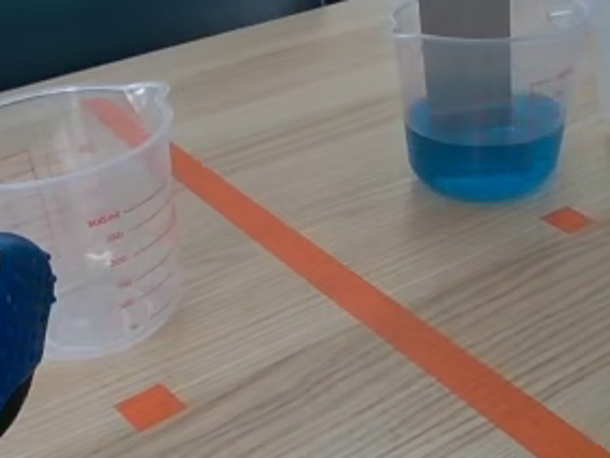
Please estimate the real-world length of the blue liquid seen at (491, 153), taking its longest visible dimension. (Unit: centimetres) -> 7cm
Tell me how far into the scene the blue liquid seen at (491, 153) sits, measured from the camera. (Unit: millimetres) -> 409mm
